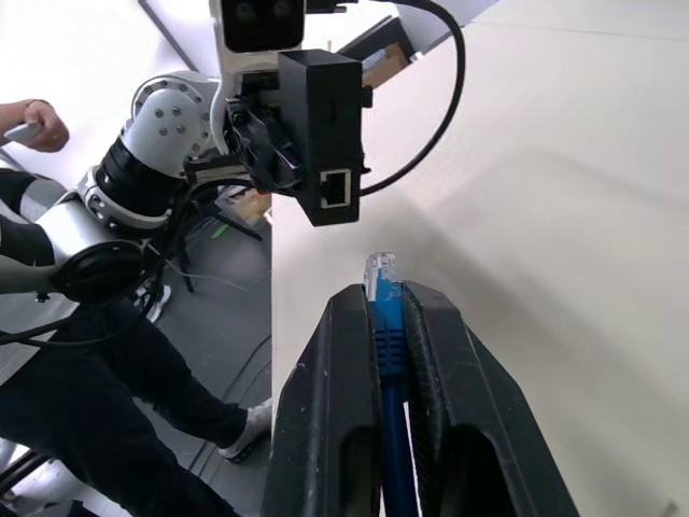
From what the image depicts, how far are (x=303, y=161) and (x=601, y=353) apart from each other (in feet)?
0.509

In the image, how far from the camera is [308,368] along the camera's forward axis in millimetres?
67

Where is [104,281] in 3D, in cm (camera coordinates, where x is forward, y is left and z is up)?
(32.4, 17.9, -1.8)

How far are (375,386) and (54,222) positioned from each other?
337 millimetres

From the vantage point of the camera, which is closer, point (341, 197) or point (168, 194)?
point (341, 197)

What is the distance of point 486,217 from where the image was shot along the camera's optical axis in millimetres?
297

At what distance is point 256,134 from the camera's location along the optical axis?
0.183m

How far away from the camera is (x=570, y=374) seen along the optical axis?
19.0 cm

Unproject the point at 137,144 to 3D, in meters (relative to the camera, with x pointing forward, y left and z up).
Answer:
(0.296, 0.141, 0.079)

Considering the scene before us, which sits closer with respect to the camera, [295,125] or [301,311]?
[295,125]

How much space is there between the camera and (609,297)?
0.671 feet

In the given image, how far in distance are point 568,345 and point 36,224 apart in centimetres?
36.1

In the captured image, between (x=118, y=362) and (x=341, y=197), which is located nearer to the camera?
(x=341, y=197)

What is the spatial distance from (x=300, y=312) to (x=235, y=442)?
32.70 inches

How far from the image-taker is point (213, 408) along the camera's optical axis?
99.2cm

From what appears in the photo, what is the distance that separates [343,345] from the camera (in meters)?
0.069

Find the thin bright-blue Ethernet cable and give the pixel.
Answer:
(385, 323)

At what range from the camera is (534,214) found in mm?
272
